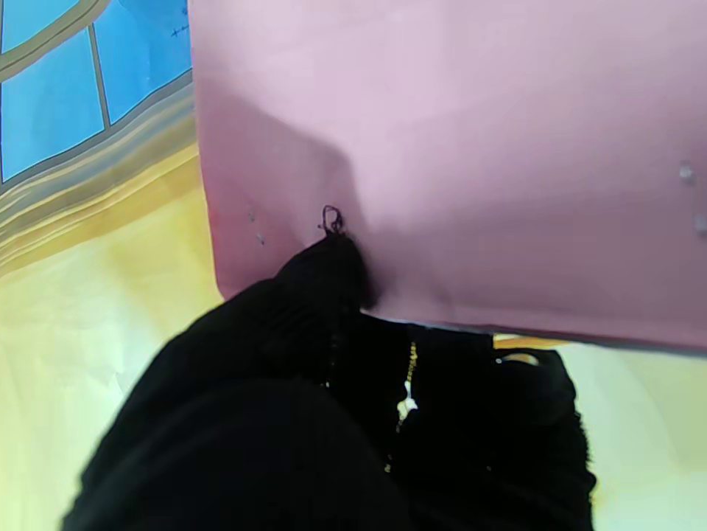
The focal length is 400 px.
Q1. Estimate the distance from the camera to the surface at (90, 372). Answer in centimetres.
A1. ~46.0 centimeters.

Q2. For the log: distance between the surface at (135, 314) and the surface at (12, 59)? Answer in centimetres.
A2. ~56.0 centimeters.

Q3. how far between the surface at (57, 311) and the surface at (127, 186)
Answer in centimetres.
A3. ~18.8 centimeters.

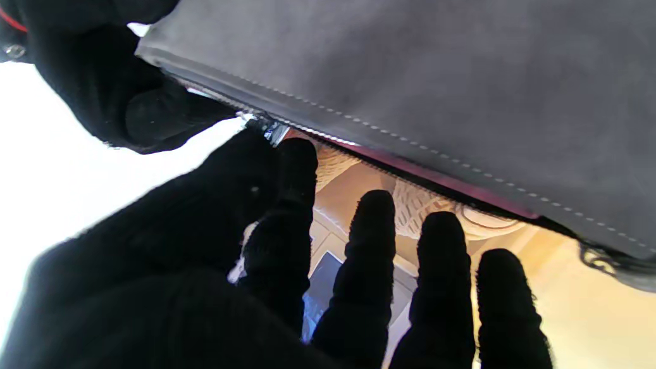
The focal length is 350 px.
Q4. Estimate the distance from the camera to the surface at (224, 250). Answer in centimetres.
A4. ~6.9 centimeters.

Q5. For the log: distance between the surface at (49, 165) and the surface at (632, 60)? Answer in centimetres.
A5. ~108.0 centimeters.

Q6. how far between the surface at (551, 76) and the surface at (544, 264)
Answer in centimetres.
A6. ~46.1 centimeters.

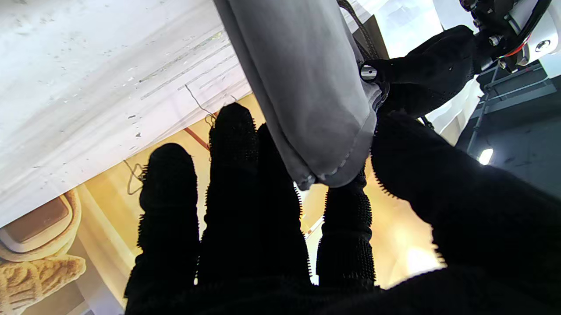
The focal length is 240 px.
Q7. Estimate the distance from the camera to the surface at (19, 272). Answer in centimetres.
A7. ~38.4 centimeters.

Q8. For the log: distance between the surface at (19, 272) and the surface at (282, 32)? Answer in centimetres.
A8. ~57.3 centimeters.

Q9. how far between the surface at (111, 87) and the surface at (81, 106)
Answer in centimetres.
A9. ~3.6 centimeters.

